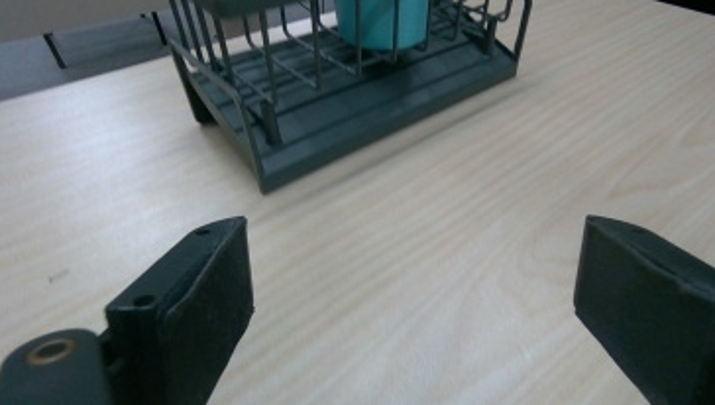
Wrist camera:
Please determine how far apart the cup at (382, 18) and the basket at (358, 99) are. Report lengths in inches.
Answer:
2.0 inches
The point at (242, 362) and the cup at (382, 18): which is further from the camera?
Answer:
The cup at (382, 18)
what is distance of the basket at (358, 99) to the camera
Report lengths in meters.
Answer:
0.277 meters
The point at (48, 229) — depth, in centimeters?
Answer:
23.0 centimeters
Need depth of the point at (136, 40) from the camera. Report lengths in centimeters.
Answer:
206.2 centimeters
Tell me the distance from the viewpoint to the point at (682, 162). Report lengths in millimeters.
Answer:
259 millimeters
